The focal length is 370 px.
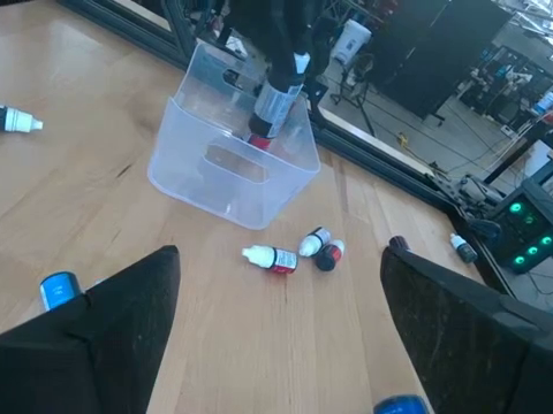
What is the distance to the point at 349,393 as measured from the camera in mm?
267

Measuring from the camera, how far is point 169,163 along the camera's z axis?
30.1cm

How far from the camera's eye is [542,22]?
3.837 meters

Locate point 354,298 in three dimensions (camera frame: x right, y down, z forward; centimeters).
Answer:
(7.2, 8.6, 35.3)

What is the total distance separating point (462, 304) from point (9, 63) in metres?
0.432

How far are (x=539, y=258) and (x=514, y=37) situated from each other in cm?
238.4

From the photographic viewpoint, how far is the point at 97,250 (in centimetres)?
24.3

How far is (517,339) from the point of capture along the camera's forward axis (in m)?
0.062

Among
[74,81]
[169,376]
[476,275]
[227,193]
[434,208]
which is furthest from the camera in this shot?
[434,208]

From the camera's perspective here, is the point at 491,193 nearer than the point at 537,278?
No

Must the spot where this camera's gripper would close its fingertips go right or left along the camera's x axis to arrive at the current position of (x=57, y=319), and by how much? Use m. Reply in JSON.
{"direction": "left", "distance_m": 0.041}

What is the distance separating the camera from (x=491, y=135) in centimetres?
438.4

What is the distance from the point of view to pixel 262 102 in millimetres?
379

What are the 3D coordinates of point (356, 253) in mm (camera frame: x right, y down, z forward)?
(87, 52, 415)

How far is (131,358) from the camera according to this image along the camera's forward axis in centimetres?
7.1

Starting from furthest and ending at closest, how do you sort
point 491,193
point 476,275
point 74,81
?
point 491,193
point 476,275
point 74,81

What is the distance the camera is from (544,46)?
391.9 cm

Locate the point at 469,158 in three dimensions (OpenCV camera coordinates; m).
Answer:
(2.368, -0.604, 4.701)

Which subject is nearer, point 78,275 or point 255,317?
point 78,275

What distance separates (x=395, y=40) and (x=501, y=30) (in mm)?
1032

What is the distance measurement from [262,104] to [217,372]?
0.260m

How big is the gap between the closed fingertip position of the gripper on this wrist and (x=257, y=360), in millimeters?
162

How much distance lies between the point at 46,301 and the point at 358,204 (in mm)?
405

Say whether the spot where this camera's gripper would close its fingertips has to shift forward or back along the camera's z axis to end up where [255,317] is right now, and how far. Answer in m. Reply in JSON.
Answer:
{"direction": "forward", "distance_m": 0.163}

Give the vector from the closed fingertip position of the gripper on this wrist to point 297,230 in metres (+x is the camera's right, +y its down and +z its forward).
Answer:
(0.018, 0.006, 0.279)

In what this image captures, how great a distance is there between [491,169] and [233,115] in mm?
4575

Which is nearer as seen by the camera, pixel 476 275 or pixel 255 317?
pixel 255 317
